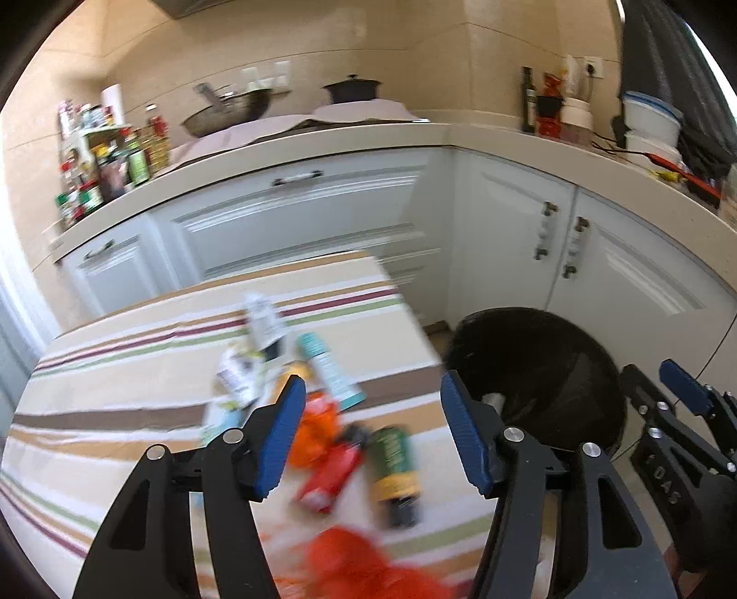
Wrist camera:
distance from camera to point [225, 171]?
50.8 cm
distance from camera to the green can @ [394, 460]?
15.6 cm
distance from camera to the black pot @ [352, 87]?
67.2 cm
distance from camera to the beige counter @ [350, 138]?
55.2 cm
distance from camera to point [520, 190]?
48.0 cm
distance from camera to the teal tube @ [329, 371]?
23.3 cm
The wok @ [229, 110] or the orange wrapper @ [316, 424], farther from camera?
the wok
